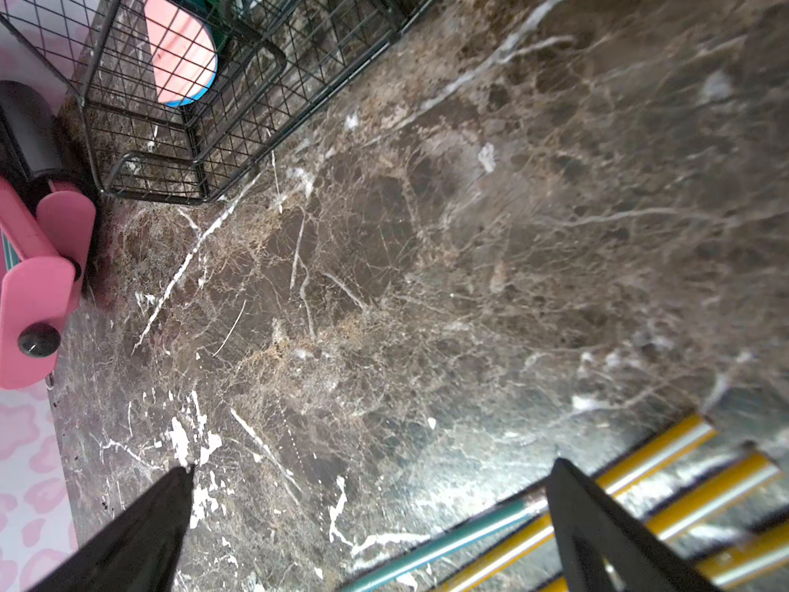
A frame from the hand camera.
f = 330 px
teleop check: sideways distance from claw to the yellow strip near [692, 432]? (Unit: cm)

10.8 cm to the right, approximately.

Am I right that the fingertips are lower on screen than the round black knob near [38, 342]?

Yes.

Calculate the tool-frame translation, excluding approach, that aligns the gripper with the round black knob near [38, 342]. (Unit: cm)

You'd move 30.5 cm to the left and 9.0 cm down.

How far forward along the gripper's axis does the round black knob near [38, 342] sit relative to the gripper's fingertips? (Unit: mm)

201 mm forward.

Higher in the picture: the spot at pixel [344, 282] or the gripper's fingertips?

The spot at pixel [344, 282] is higher in the picture.

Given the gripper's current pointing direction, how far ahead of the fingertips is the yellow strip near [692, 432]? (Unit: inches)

It's 0.7 in.

